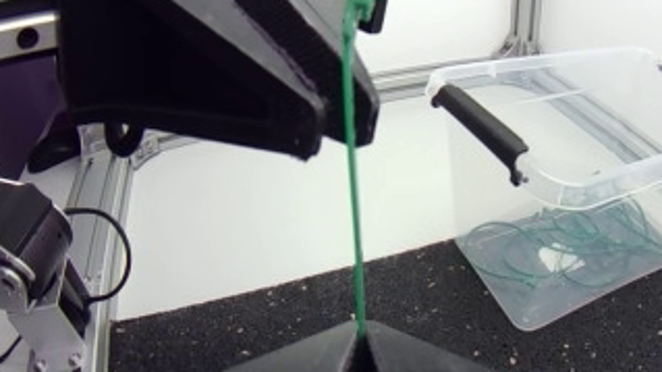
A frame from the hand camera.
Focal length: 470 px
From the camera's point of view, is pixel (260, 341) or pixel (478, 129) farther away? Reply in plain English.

pixel (260, 341)

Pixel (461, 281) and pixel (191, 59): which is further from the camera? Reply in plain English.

Pixel (461, 281), by depth.

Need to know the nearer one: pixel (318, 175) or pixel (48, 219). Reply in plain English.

Pretty sure it's pixel (48, 219).

